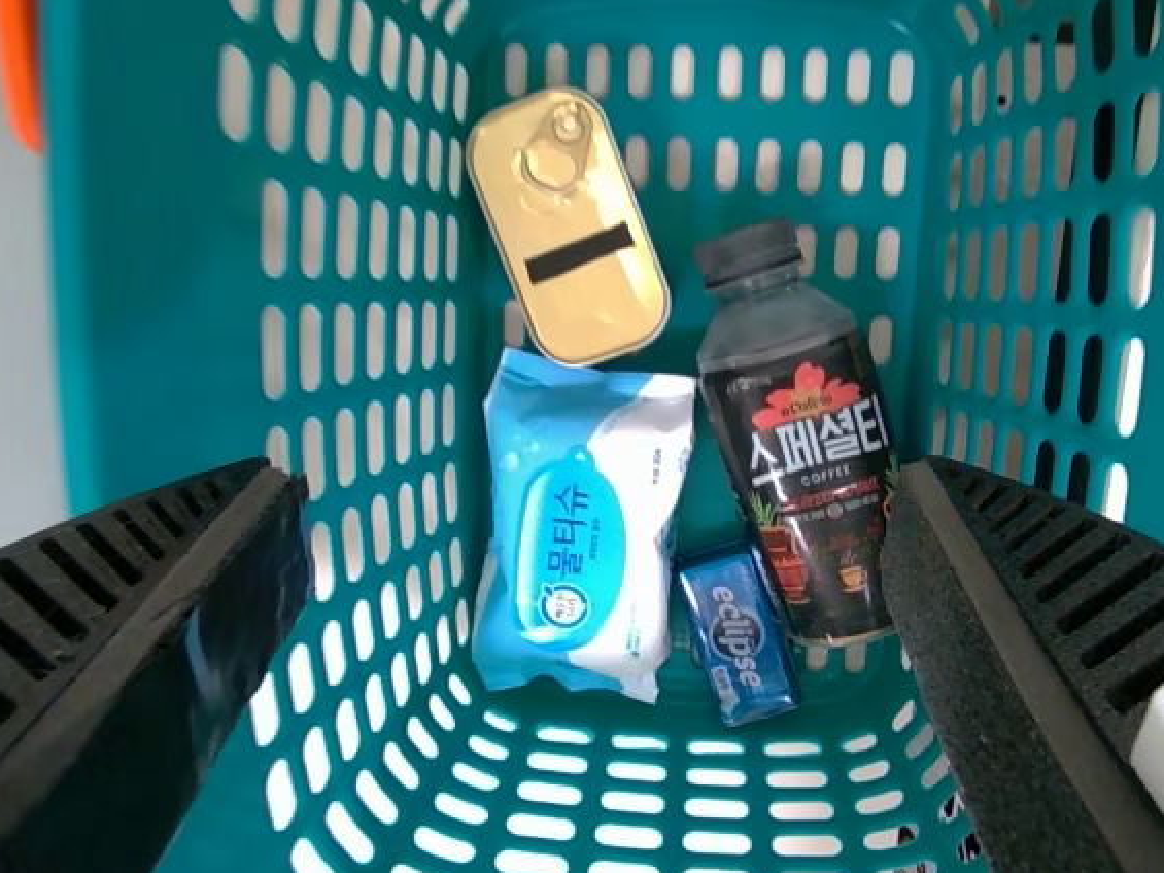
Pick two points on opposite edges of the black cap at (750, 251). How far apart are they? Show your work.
Actual size ≈ 3.9 cm
Edge pixels: (698, 268), (796, 237)
Size in the image = √((796 - 698)² + (268 - 237)²) = 103 px
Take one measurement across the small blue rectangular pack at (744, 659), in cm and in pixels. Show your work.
Actual size ≈ 7.7 cm
Edge pixels: (711, 557), (764, 717)
Size in the image = √((764 - 711)² + (717 - 557)²) = 169 px
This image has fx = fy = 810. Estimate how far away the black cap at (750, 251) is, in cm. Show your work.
Distance from the camera = focal length × actual size / size in the image = 810 × 3.9 / 103 = 30.7 cm
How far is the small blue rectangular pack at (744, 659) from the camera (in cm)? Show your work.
Distance from the camera = focal length × actual size / size in the image = 810 × 7.7 / 169 = 36.9 cm
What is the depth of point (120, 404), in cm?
17.0
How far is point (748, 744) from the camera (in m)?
0.355
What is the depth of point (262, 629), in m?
0.102
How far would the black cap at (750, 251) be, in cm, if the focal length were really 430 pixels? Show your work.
Distance from the camera = focal length × actual size / size in the image = 430 × 3.9 / 103 = 16.3 cm
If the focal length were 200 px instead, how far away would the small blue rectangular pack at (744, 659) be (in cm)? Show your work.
Distance from the camera = focal length × actual size / size in the image = 200 × 7.7 / 169 = 9.1 cm
